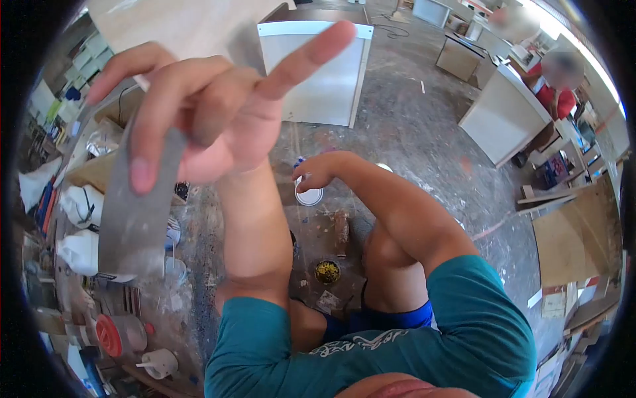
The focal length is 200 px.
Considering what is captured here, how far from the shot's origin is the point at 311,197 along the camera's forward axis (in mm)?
764

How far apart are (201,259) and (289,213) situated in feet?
1.39

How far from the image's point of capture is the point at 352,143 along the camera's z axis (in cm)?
100.7

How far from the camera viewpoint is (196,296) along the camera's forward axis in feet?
1.57

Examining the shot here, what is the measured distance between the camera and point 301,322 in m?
0.43

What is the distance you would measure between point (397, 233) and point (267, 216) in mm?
208

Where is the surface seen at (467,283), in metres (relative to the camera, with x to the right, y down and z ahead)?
(0.176, 0.098, 0.191)

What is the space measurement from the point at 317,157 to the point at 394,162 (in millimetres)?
699

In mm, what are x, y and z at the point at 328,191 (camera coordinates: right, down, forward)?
(20, -53, 910)

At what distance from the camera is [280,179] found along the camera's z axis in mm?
968

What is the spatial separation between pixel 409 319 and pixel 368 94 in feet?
4.03

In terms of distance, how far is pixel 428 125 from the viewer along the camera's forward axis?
110.1 centimetres

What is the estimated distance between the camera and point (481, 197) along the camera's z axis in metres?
0.92

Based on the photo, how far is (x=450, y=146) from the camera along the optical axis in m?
1.05

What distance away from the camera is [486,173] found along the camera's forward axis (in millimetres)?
981

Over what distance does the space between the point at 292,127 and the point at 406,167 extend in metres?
0.64

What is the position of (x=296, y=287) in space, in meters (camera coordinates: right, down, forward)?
(-0.110, 0.337, 0.763)
